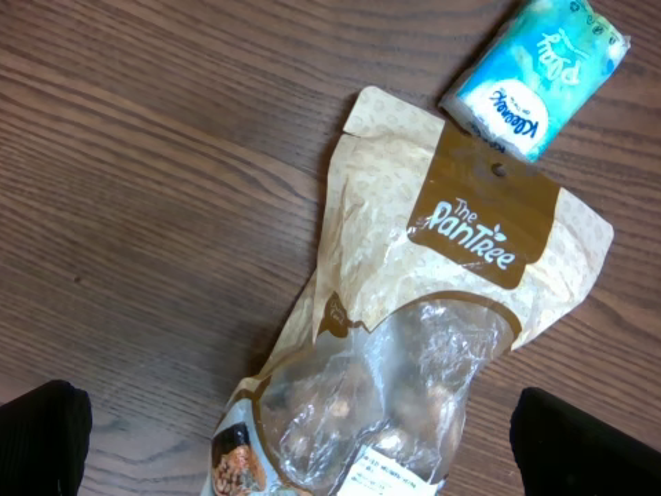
Q1. Splitting the photo down the middle, which half would be wrong to throw away if the mint-green packet @ (x=552, y=57) is needed, left or right?
a) left b) right
A1. b

Q2. To centre the mint-green packet @ (x=552, y=57) in the shot, which way should the camera pan, right or left?
a) right b) left
A2. a

